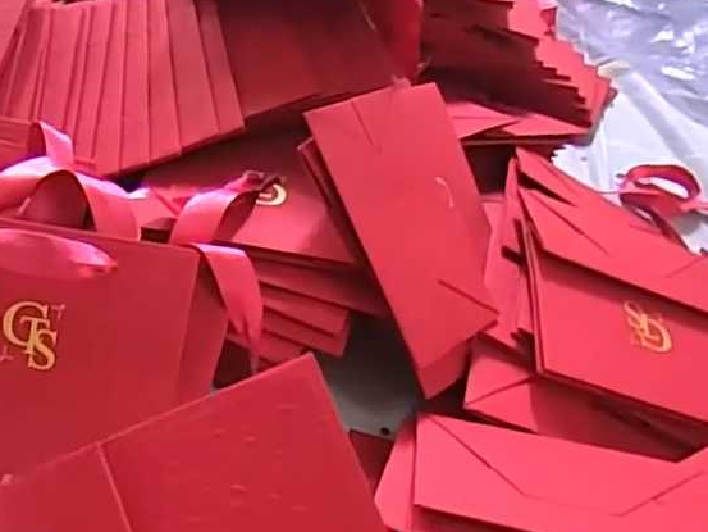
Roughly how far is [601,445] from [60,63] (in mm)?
380

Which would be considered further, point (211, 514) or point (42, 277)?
point (42, 277)

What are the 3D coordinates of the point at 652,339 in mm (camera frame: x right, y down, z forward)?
(165, 41, 463)

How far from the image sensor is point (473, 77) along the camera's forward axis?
0.716 metres

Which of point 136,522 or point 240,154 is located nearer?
point 136,522

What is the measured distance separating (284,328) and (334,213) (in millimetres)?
65

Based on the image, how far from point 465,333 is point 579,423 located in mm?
76

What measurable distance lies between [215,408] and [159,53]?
0.305m

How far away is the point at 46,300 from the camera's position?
0.356m

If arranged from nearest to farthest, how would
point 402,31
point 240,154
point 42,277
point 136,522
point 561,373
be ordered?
point 136,522 → point 42,277 → point 561,373 → point 240,154 → point 402,31

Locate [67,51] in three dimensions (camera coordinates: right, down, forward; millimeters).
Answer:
(-180, -134, 473)

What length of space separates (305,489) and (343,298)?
0.180 metres

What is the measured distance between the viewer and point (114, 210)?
368 mm

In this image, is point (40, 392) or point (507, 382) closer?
point (40, 392)

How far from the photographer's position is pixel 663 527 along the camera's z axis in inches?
14.22

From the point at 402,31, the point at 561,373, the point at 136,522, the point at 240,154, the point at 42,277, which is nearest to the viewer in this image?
the point at 136,522

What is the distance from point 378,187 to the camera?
409mm

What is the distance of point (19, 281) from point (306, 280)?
0.471ft

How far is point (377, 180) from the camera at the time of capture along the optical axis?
16.14 inches

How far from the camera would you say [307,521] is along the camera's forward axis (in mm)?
242

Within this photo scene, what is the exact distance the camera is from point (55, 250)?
355 mm

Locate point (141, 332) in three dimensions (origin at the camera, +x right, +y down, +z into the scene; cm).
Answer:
(-10.2, 3.2, 36.9)

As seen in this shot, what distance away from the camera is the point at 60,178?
36.9cm
